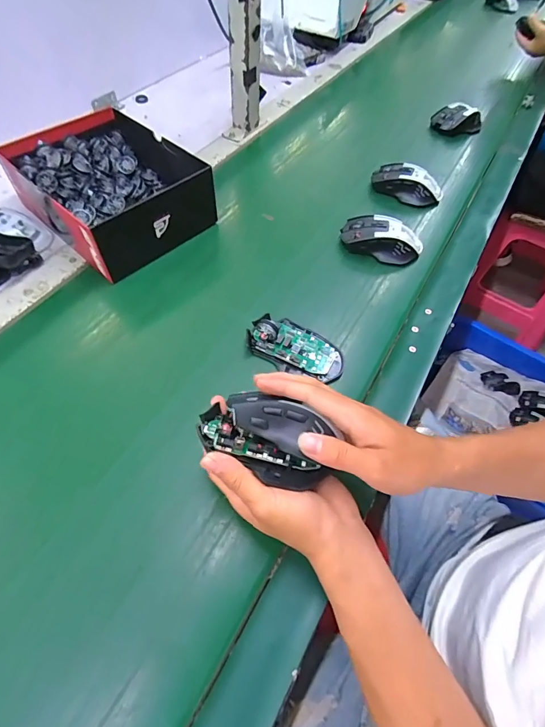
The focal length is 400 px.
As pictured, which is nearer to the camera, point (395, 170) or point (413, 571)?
point (413, 571)

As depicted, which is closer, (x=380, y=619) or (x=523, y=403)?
(x=380, y=619)

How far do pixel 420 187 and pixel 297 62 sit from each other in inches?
20.17

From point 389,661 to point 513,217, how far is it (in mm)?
1134

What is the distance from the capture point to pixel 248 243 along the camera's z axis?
61.0 cm

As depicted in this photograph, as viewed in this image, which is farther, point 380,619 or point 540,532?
point 540,532

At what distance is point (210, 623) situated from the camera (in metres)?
0.349

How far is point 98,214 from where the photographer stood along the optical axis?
573 millimetres

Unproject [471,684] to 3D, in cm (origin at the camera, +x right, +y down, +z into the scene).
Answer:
(16.4, 26.2, 34.3)

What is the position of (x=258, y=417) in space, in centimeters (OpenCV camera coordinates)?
(-1.1, 4.2, 32.5)

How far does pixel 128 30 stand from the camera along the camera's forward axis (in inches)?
31.97

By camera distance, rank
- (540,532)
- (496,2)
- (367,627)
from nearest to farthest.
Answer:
1. (367,627)
2. (540,532)
3. (496,2)

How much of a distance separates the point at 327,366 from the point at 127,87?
0.870 metres

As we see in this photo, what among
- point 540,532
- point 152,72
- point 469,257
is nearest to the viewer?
point 540,532

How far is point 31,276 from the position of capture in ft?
1.721

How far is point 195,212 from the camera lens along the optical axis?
56.4 cm

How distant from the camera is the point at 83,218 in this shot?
1.808 feet

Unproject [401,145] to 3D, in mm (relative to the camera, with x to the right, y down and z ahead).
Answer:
(255, -432, 758)

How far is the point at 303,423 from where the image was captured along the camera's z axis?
1.050 feet

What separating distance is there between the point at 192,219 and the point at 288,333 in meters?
0.235

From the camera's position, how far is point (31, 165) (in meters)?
0.553

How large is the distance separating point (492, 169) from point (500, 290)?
111.9 centimetres

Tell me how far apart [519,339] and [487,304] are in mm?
162
